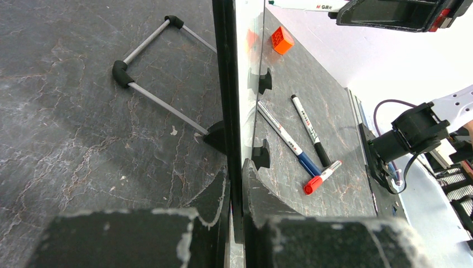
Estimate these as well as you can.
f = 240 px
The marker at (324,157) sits 0.267 m from the gripper's fingertips.
